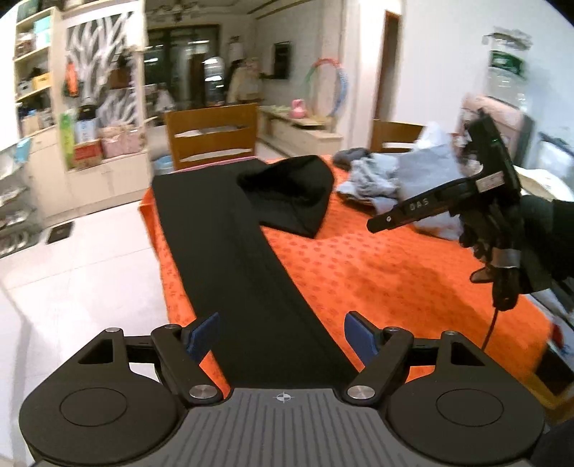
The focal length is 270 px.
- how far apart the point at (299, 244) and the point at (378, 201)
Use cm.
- 19.4 centimeters.
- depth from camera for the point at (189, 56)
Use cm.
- 399.8 centimeters.
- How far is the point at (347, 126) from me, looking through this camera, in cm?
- 292.3 centimeters.
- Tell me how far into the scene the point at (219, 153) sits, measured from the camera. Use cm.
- 117.4 centimeters.
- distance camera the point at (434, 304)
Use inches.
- 13.6 inches.
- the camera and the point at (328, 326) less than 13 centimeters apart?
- No.
